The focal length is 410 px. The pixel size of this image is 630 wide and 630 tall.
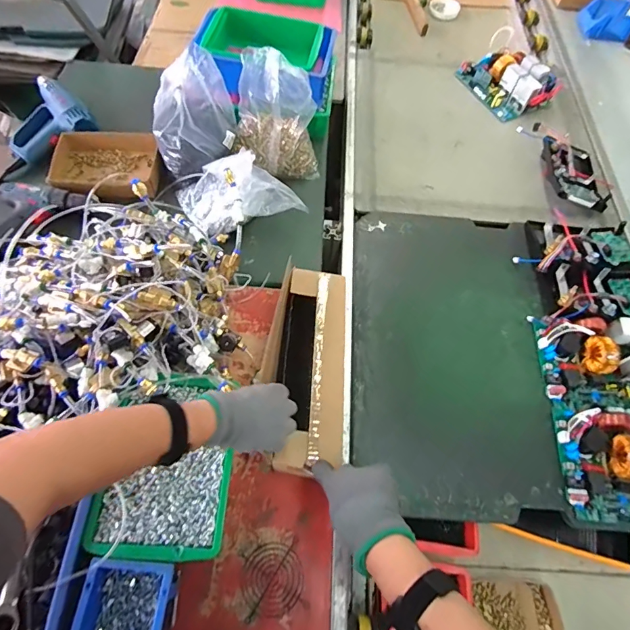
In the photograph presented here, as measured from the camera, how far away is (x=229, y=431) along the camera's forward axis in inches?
19.01

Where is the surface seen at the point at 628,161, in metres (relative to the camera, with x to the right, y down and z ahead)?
(0.773, -0.380, 1.016)

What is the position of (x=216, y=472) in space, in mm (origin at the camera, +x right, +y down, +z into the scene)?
(-141, 226, 592)

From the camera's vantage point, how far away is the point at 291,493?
63.7cm

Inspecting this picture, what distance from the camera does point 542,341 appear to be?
0.742 meters

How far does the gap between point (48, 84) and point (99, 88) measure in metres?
0.181

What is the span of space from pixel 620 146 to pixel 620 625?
3.411 ft

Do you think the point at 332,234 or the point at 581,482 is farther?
the point at 332,234

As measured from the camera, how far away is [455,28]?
1305mm

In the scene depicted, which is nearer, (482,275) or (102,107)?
(482,275)

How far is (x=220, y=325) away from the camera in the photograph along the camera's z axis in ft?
2.365

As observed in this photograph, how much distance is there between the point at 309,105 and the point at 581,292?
0.639 m

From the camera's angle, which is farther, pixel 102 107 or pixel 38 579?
pixel 102 107

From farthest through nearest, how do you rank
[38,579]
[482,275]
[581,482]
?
[482,275]
[581,482]
[38,579]

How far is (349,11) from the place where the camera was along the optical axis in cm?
125.2

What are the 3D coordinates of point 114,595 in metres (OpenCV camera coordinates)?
(-0.261, 0.366, 0.537)

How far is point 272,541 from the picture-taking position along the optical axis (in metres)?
0.605

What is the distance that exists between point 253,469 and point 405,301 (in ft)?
1.345

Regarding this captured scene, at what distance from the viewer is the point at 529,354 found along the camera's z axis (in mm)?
741

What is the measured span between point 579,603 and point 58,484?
32.85 inches

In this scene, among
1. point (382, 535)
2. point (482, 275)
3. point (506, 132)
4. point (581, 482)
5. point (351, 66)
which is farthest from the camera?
point (351, 66)

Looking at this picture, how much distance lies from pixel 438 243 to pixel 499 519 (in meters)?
0.517

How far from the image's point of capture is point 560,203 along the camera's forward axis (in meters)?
0.900
